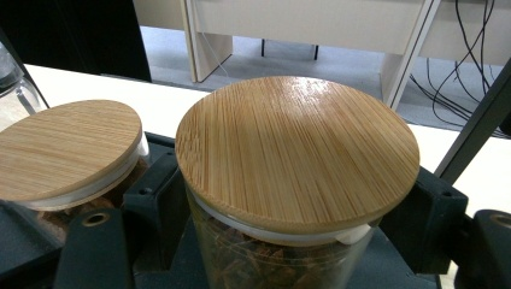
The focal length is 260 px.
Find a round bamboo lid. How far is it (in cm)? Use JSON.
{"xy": [68, 147], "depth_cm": 11.6}
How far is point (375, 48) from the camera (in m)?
1.32
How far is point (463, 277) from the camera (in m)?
0.06
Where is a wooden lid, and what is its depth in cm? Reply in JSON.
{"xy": [297, 152], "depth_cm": 5.7}
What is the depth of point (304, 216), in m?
0.05
